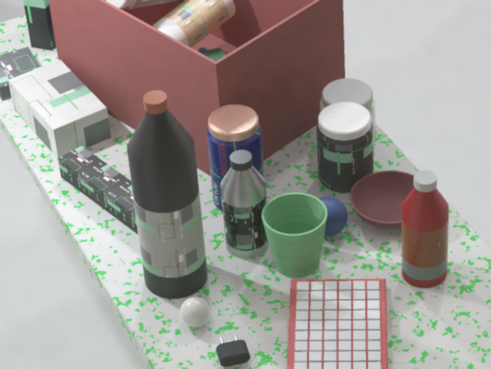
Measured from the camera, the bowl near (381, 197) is 2.40 meters away.
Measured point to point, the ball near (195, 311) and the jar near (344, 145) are 0.34 meters apart.
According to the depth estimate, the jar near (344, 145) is 2.36 meters from the camera.
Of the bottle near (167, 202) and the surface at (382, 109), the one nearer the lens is the bottle near (167, 202).
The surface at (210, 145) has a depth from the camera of 2.33 meters.
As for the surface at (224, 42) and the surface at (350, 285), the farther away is the surface at (224, 42).
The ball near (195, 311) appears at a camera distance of 2.20 meters.
